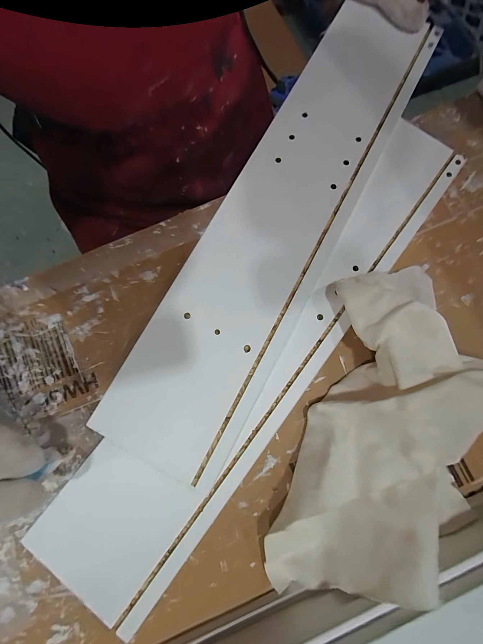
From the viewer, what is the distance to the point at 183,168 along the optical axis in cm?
32.7

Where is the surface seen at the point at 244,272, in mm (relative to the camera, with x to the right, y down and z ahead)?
(2, -48, 263)

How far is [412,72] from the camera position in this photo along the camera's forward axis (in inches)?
11.85

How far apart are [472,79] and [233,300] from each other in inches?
59.45

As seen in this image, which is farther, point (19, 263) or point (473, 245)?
point (19, 263)

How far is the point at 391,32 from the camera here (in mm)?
307

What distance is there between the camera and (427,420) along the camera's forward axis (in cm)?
20.3

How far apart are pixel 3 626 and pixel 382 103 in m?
0.61

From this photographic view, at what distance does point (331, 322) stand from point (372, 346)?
4.4 cm

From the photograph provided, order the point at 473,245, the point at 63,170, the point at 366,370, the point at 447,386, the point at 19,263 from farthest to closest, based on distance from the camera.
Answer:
1. the point at 19,263
2. the point at 63,170
3. the point at 473,245
4. the point at 366,370
5. the point at 447,386

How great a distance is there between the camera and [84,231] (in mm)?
382

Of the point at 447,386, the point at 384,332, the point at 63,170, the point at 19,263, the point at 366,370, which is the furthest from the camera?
the point at 19,263

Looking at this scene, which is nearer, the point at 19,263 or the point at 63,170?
the point at 63,170

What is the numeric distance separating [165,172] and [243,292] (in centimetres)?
18.6

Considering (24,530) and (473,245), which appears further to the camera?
(473,245)

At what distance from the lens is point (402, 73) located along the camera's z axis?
0.30 meters

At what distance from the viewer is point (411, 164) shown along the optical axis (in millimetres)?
297

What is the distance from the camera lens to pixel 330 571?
0.764ft

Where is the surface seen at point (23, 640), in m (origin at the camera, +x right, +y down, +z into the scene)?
(-0.182, 0.265, 0.237)

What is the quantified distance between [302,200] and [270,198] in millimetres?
33

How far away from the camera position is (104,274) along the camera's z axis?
0.957 feet

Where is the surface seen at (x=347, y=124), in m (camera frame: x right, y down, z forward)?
(0.115, -0.213, 0.292)

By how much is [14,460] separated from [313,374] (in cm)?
24.0
